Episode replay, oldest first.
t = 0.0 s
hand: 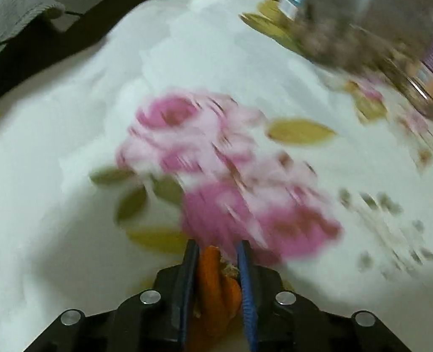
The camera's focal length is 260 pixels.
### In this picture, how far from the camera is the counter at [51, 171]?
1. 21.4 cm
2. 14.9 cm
2

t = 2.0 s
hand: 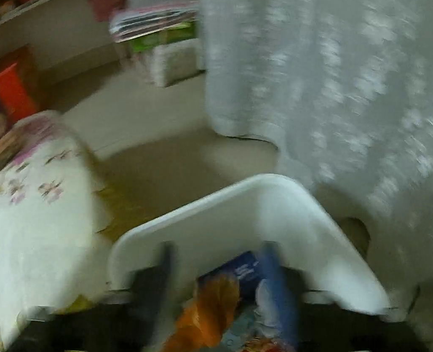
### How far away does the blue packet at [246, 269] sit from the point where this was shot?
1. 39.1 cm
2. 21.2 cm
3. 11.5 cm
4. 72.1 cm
1

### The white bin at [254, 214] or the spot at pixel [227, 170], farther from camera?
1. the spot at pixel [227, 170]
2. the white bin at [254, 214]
1

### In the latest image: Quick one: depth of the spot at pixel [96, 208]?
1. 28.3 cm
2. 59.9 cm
1

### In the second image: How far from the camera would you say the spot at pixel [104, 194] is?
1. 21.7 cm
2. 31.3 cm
2

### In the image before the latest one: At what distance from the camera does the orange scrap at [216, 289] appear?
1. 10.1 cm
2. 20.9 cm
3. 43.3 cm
1

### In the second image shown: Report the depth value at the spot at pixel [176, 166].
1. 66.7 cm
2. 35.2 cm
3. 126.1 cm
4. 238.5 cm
1

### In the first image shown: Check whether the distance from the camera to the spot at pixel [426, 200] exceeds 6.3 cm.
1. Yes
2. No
1

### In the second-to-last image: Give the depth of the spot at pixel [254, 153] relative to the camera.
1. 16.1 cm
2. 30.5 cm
1

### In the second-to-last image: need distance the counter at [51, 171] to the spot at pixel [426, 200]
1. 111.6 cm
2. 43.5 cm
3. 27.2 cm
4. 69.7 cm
3

